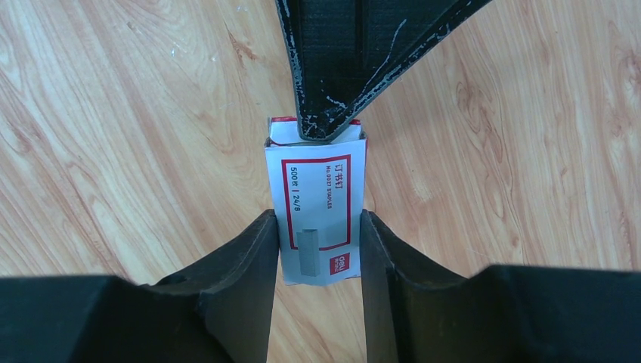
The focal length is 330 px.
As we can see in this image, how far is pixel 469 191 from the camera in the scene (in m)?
0.285

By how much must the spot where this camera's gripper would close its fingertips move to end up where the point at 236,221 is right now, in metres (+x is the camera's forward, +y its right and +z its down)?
(0.085, -0.052, 0.012)

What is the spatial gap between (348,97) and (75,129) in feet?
0.606

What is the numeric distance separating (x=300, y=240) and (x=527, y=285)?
11.0 cm

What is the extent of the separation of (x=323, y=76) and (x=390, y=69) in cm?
2.1

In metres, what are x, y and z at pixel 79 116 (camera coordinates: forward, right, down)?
(0.200, -0.148, -0.039)

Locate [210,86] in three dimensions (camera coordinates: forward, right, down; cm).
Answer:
(21.8, -7.2, -6.3)

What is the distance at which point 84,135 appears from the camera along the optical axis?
201 mm

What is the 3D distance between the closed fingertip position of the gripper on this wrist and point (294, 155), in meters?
0.040

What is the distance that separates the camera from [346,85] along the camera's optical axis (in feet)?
0.346

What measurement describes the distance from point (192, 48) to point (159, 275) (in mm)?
156

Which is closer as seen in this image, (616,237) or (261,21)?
(261,21)

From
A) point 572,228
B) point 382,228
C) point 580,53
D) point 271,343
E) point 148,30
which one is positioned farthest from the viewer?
point 572,228

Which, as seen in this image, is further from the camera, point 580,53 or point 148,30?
point 580,53

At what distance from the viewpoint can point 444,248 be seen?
0.938 ft

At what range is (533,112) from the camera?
293 millimetres

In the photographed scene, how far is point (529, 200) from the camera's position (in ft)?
0.999

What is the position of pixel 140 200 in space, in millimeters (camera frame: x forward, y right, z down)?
(215, -117, 13)

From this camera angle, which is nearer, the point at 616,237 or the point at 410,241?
the point at 410,241

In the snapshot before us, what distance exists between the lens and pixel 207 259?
0.090 m

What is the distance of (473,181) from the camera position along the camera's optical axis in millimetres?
285

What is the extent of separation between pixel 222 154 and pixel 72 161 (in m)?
0.091

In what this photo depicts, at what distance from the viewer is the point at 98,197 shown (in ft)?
0.682

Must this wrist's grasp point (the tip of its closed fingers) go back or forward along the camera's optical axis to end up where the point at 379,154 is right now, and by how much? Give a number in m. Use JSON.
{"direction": "forward", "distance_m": 0.108}

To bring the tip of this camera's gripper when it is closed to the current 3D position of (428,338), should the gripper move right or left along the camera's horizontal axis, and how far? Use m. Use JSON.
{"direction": "right", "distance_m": 0.025}

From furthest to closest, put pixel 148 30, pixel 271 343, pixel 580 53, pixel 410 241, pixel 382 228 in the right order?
pixel 580 53, pixel 410 241, pixel 271 343, pixel 148 30, pixel 382 228

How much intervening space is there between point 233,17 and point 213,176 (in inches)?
4.25
